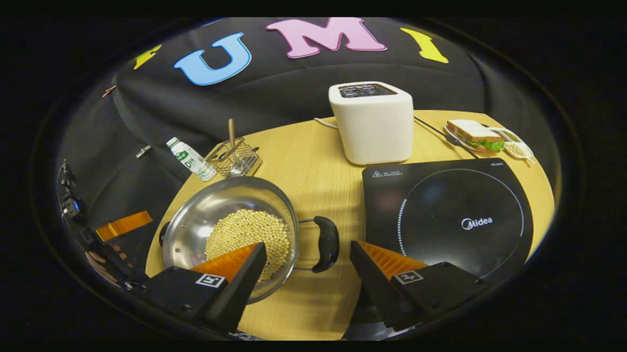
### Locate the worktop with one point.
(310,168)

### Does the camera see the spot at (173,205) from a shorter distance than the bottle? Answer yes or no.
no

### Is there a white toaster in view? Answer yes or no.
yes

